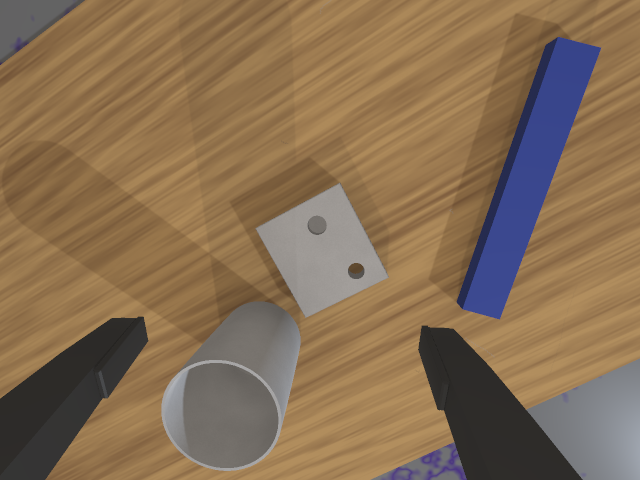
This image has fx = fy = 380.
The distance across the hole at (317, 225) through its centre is 1.2 cm.
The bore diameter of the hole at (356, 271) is 1.1 cm.
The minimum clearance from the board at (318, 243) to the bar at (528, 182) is 4.9 cm.
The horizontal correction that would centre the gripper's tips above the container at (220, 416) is 7.6 cm.
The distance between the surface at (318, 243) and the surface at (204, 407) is 11.6 cm.
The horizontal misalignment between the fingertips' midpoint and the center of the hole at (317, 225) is 1.7 cm.
